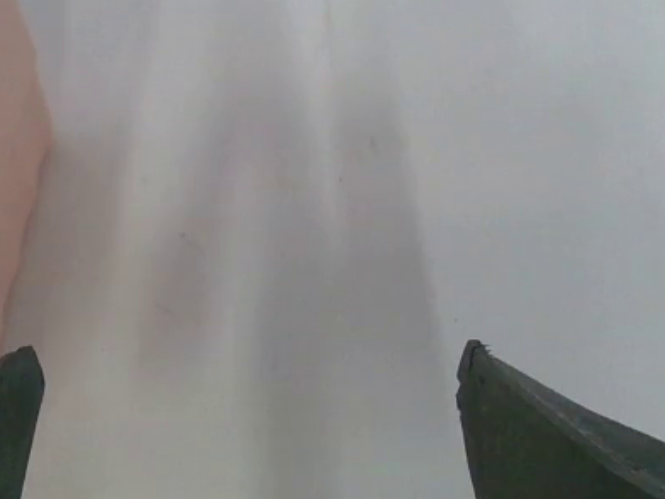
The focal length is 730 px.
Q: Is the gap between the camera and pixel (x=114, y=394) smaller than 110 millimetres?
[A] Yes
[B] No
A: B
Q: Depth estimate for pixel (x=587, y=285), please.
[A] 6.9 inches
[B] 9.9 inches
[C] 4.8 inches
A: B
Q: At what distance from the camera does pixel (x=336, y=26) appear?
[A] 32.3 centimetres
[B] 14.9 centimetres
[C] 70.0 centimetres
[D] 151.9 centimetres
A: A
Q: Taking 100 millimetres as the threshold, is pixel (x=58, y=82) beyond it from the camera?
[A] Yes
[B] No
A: A
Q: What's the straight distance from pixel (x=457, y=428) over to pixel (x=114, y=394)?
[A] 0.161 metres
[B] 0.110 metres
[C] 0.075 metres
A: B
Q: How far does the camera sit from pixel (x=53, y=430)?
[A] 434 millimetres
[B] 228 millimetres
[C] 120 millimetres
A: B
